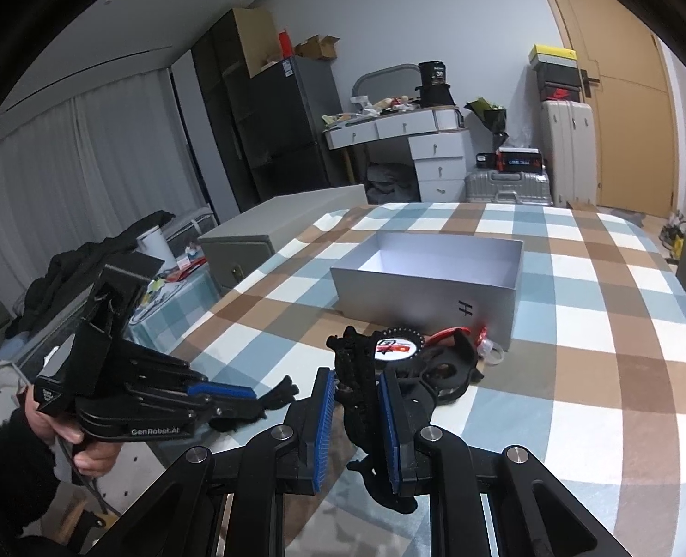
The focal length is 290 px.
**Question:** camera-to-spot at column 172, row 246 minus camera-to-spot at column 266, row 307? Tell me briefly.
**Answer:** by 1.15 m

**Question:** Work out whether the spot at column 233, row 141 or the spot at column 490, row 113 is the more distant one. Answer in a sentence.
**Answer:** The spot at column 233, row 141 is deeper.

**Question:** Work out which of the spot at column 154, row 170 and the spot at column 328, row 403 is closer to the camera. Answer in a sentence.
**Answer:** Pretty sure it's the spot at column 328, row 403.

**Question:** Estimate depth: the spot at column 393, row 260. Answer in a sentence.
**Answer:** The spot at column 393, row 260 sits about 0.36 m away.

